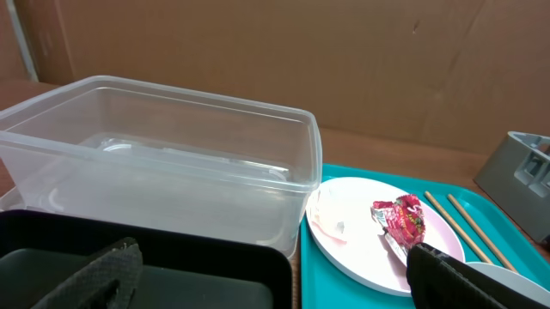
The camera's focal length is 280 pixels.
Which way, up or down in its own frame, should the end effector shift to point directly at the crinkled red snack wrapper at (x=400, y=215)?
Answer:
Down
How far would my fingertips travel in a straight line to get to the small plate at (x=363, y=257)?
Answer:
About 24.8 centimetres
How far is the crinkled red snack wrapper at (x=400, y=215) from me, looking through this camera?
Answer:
About 34.1 centimetres
